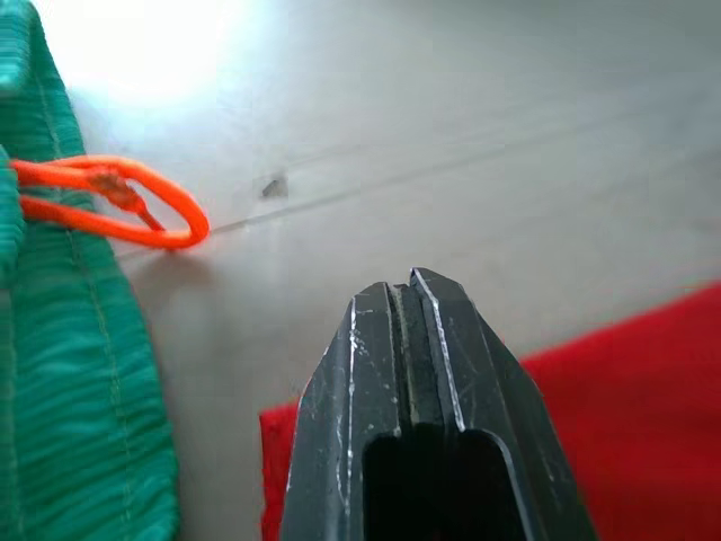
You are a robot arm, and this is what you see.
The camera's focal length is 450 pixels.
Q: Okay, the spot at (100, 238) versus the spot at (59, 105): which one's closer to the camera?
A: The spot at (100, 238).
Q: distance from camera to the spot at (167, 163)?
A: 13.6 cm.
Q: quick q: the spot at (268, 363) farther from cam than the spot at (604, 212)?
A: No.
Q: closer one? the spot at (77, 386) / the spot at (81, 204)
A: The spot at (77, 386).
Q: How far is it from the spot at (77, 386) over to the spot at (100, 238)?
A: 4.3 cm.
